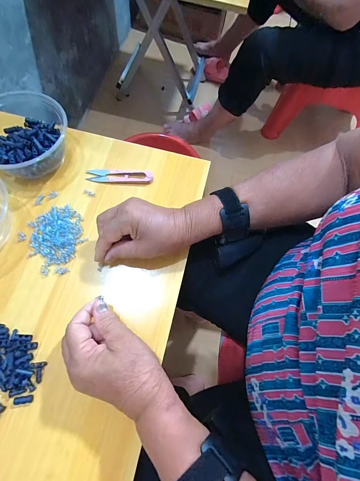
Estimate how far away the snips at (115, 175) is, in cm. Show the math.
Edge pixels: (88, 175), (153, 177)
Actual span ≈ 10.1 cm
Apparent span = √((153 − 88)² + (177 − 175)²) = 65 px
Focal length ≈ 250 px
Depth = focal length × actual span / apparent span = 250 × 10.1 / 65 = 38.8 cm
